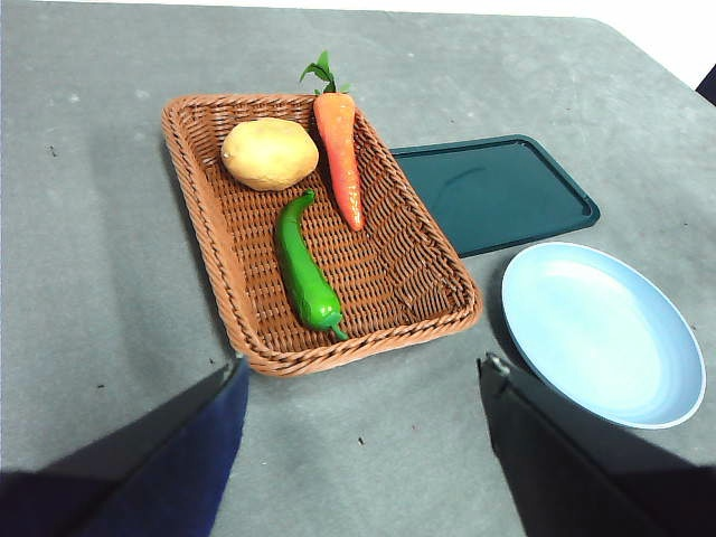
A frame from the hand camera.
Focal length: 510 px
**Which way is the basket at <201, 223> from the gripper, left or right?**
Left

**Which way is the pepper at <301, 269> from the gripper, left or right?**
Left

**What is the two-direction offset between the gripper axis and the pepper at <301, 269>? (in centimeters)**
Left: 5.1 cm / down: 6.8 cm

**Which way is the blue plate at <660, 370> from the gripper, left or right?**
Right

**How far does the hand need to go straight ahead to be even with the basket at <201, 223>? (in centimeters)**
24.6 cm

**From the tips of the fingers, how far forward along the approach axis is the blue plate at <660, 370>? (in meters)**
0.294 m

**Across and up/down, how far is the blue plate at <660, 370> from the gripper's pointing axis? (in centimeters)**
Right: 27.1 cm / down: 18.1 cm

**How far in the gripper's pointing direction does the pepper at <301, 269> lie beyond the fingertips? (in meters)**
0.259 m

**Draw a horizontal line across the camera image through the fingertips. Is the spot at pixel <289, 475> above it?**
No

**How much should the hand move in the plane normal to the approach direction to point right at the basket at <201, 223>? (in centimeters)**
Left: 12.1 cm / down: 2.7 cm

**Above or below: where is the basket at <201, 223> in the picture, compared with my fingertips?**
Above

